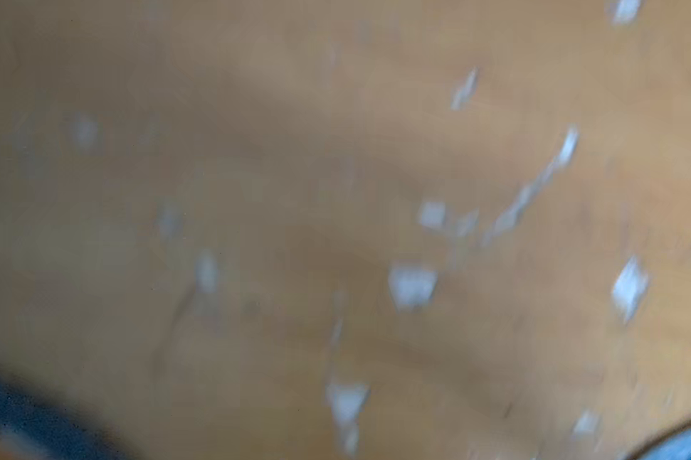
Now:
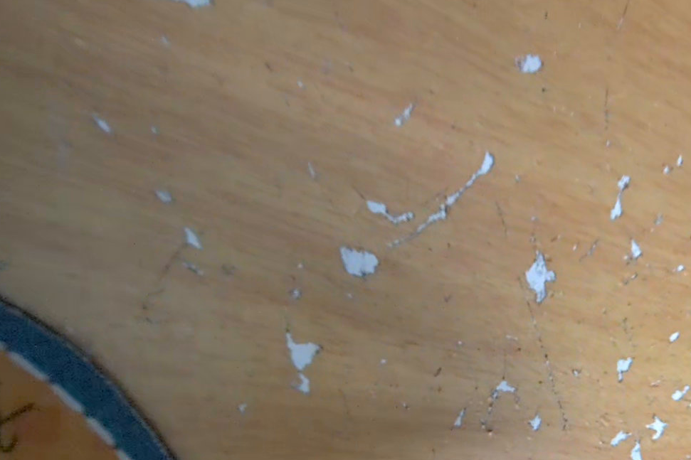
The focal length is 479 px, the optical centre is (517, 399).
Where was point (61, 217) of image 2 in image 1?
[45, 259]
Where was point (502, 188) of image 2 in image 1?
[586, 177]
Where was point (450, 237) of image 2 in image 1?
[523, 246]
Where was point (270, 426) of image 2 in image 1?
out of view
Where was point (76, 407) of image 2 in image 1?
out of view
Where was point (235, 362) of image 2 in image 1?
[270, 420]
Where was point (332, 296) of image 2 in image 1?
[381, 331]
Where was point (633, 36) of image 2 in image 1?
out of view
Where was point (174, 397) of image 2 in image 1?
out of view
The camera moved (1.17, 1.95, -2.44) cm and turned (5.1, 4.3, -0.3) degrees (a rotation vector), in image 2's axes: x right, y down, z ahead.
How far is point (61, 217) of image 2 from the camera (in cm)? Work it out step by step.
Match in image 1: (45, 259)
Lens distortion: small, but non-square pixels can throw off triangulation
Depth by eye ≈ 9.4 cm
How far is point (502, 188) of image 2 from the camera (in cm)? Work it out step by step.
Match in image 1: (586, 177)
Lens distortion: small, but non-square pixels can throw off triangulation
Depth by eye ≈ 13.2 cm
